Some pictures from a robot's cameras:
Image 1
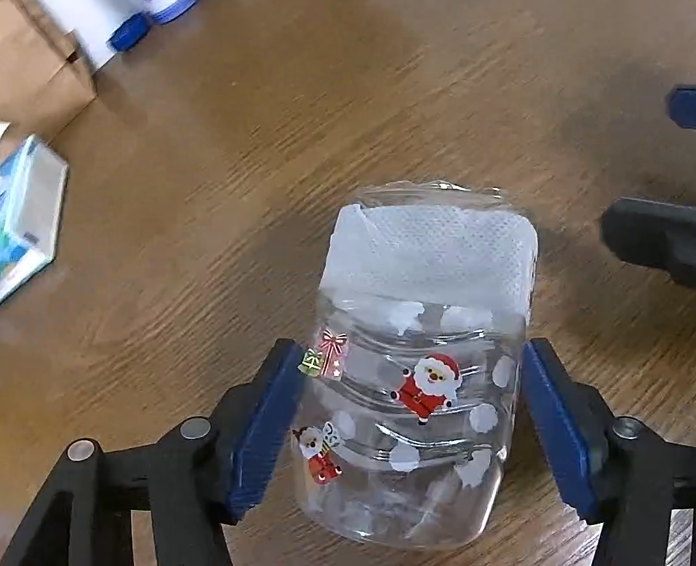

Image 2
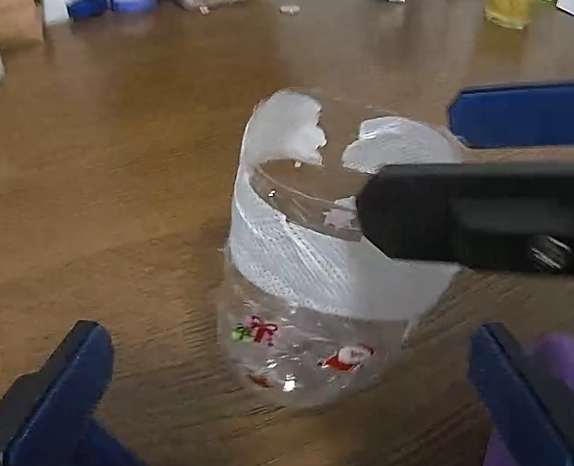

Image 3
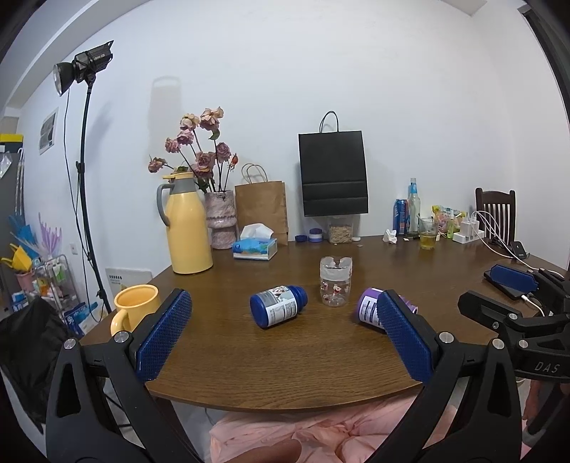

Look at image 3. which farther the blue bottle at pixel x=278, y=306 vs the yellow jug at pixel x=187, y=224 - The yellow jug
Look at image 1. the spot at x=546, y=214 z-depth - 156 mm
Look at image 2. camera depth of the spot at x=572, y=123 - 116 mm
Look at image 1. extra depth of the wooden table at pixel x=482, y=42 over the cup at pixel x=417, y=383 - 94 mm
